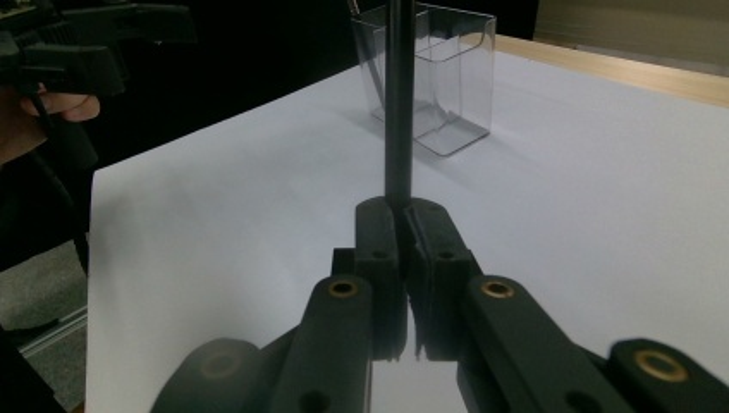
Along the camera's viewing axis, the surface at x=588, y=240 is 23.1 centimeters out.
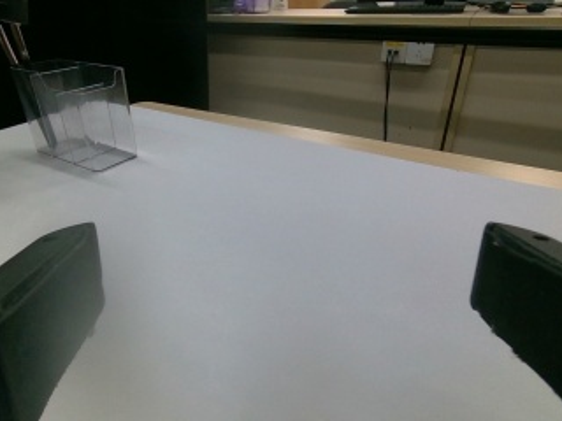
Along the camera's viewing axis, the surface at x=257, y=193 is 36.1 centimeters out.
